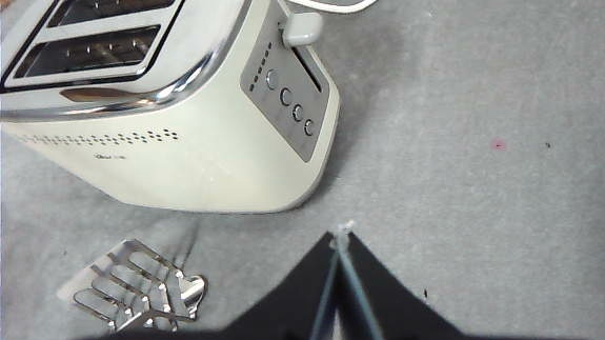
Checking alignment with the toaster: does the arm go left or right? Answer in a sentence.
For alignment with the toaster, the direction of travel is left.

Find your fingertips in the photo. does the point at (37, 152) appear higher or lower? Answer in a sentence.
The point at (37, 152) is higher in the photo.

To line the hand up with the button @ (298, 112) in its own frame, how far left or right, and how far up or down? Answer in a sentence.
It's 0.037 metres left and 0.034 metres down in the gripper's frame.

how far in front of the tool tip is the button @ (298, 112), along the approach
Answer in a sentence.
In the gripper's forward direction, the gap from the tips to the button @ (298, 112) measures 0.252 metres.

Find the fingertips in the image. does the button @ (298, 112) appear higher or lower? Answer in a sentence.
The button @ (298, 112) is higher in the image.

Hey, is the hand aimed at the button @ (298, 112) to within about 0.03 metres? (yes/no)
no

